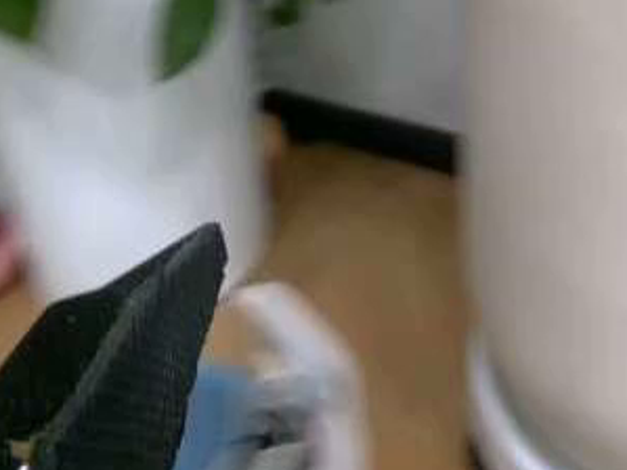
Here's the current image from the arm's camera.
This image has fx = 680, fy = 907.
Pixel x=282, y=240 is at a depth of one hundred thirteen centimetres.
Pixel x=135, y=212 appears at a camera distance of ninety-four centimetres.
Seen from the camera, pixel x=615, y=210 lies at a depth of forty-four centimetres.
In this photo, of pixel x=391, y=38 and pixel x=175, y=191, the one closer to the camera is pixel x=175, y=191.
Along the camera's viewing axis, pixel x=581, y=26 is forty-one centimetres out.
